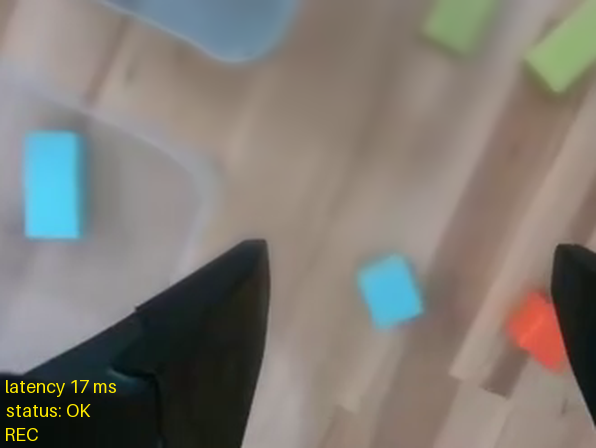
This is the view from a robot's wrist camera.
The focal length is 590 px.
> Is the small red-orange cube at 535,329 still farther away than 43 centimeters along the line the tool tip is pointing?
no
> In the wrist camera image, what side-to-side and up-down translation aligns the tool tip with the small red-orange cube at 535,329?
right: 8.3 centimeters, then down: 14.8 centimeters
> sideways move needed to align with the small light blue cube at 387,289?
left: 0.4 centimeters
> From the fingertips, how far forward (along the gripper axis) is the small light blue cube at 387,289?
19.6 centimeters
